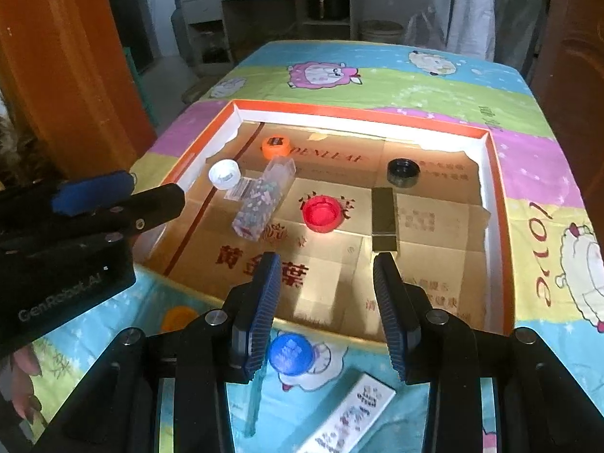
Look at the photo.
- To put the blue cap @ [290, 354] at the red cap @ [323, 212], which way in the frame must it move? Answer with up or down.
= up
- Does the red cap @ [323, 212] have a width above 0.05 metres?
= no
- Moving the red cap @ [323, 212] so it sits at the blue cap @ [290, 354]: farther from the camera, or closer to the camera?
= closer
